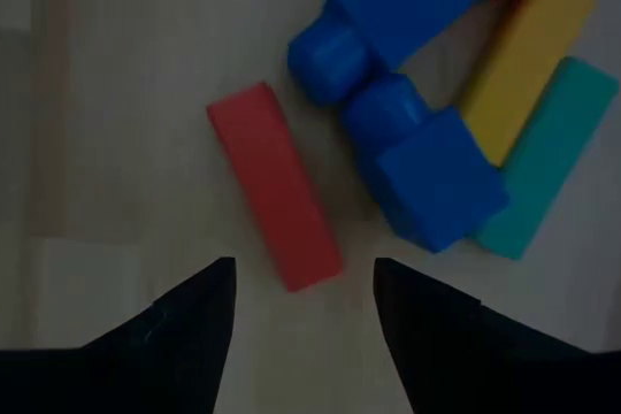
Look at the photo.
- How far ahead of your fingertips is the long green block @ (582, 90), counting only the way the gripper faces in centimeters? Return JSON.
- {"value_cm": 4.6}
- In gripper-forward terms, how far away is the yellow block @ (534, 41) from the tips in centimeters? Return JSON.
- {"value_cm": 4.7}
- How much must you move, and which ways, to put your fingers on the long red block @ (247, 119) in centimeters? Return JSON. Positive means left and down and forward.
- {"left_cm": 1.9, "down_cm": -3.9, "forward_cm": 3.8}
